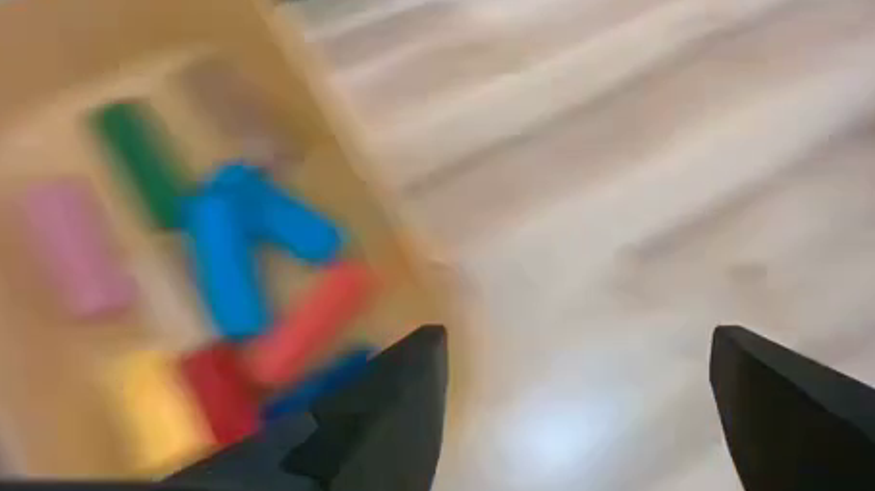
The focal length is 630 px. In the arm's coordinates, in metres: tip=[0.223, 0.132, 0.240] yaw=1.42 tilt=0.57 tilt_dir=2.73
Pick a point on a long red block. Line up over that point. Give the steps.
Long red block: pixel (334, 301)
Where the gripper would land: (471, 363)
Error right in the image ≈ -0.076 m
Error up in the image ≈ 0.032 m
Image right, in the arm's axes = (cos(yaw), sin(yaw)) = (cos(1.42), sin(1.42)) = (0.150, 0.989)
Image up, in the arm's axes = (-sin(yaw), cos(yaw)) = (-0.989, 0.150)
Move = error right * image right + error up * image up = -0.076 * (0.150, 0.989) + 0.032 * (-0.989, 0.150) = (-0.043, -0.070) m
Target = tip + move = (0.223, 0.132) + (-0.043, -0.070) = (0.180, 0.062) m
Distance to move = sqrt((-0.043)^2 + (-0.070)^2) = 0.082 m
Already lined up (within 0.02 m)? 0.082 >= 0.02, so no
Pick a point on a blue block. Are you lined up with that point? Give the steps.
Blue block: pixel (218, 228)
Where the gripper would land: (471, 363)
Error right in the image ≈ -0.135 m
Error up in the image ≈ 0.068 m
Image right, in the arm's axes = (cos(yaw), sin(yaw)) = (cos(1.42), sin(1.42)) = (0.150, 0.989)
Image up, in the arm's axes = (-sin(yaw), cos(yaw)) = (-0.989, 0.150)
Move = error right * image right + error up * image up = -0.135 * (0.150, 0.989) + 0.068 * (-0.989, 0.150) = (-0.088, -0.123) m
Target = tip + move = (0.223, 0.132) + (-0.088, -0.123) = (0.135, 0.009) m
Distance to move = sqrt((-0.088)^2 + (-0.123)^2) = 0.151 m
Lined up (within 0.02 m)? 0.151 >= 0.02, so no
